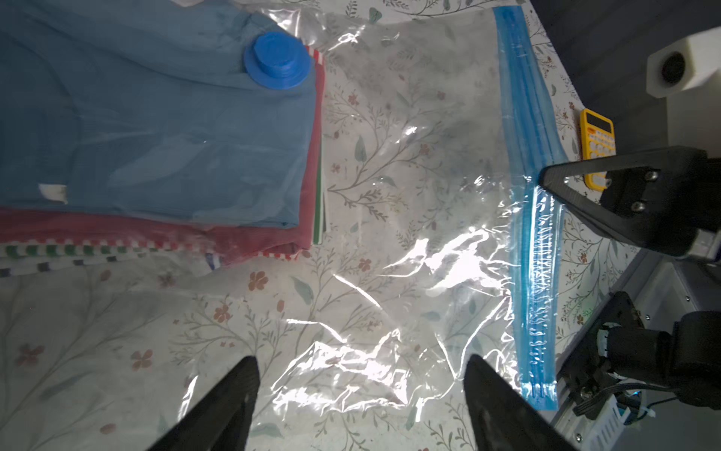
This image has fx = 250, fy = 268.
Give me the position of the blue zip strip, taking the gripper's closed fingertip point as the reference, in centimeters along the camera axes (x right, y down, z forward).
[13.9, -14.2, 11.6]
